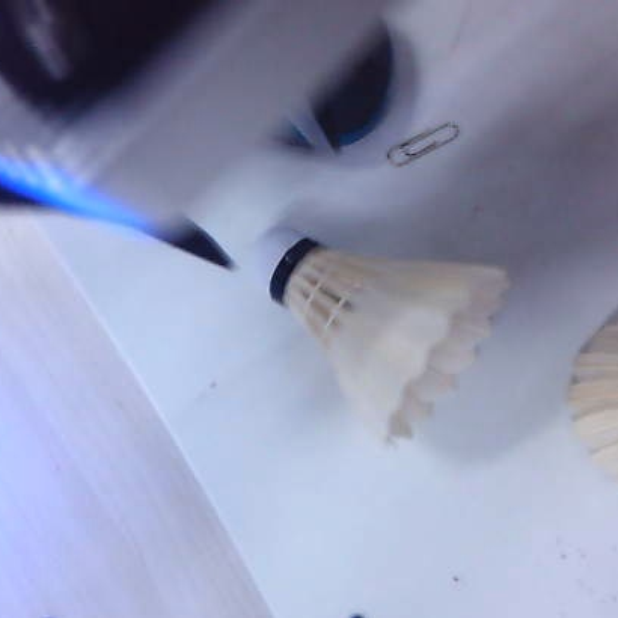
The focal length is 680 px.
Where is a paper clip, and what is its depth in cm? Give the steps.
Pixel: (424, 143)
Endpoints: (388, 162), (458, 126)
Size in the image = sqrt((458 - 388)^2 + (162 - 126)^2) = 79 px
Actual size ≈ 3.0 cm
Distance from the camera = focal length * actual size / size in the image = 680 * 3.0 / 79 = 25.8 cm
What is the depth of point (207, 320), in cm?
26.6
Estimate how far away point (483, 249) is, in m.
0.258
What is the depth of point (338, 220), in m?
0.265
